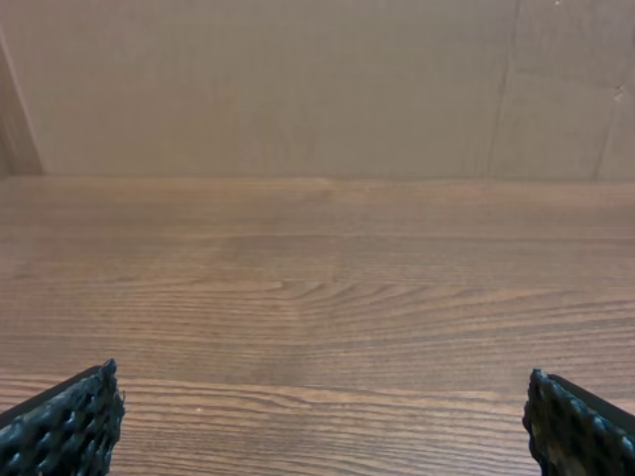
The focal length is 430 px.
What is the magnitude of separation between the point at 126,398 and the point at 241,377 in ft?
0.262

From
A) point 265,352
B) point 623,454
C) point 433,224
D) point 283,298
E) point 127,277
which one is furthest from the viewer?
point 433,224

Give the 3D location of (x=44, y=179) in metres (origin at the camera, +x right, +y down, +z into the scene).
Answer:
(-0.415, -0.089, 0.659)

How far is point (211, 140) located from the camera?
24.30 inches

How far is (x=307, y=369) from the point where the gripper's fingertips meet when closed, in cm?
22.9

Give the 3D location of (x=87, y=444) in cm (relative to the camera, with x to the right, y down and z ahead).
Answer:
(-4.5, 4.1, 8.5)

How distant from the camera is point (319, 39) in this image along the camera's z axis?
0.539 meters

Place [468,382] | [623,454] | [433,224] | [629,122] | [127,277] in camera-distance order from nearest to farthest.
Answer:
1. [623,454]
2. [468,382]
3. [127,277]
4. [433,224]
5. [629,122]

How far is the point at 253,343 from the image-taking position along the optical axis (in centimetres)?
34.2

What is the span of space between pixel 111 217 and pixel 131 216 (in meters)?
0.024

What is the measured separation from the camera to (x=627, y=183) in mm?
566

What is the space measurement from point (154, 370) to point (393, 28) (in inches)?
18.23

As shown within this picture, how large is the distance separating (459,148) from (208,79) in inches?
13.88

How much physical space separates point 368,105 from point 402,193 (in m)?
0.126

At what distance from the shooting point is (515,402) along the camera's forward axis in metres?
0.282

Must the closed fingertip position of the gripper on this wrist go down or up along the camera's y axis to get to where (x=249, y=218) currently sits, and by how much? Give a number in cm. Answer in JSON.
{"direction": "up", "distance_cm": 5.7}

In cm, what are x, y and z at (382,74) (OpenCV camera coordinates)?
(8.4, -21.0, 55.0)

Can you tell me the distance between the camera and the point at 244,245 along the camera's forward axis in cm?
46.9

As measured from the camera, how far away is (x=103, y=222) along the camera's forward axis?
0.528 meters

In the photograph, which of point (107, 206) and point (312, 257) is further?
point (107, 206)

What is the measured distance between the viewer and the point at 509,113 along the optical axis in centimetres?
55.5

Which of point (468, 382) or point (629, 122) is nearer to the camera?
point (468, 382)

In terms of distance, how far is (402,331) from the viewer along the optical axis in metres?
0.345

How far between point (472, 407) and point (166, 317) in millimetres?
254

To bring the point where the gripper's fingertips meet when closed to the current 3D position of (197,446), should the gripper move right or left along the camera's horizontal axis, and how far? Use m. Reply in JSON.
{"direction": "left", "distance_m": 0.075}

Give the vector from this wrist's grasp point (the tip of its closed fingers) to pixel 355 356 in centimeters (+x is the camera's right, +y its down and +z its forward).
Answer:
(2.7, 5.6, 23.0)

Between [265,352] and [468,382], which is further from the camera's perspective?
[265,352]
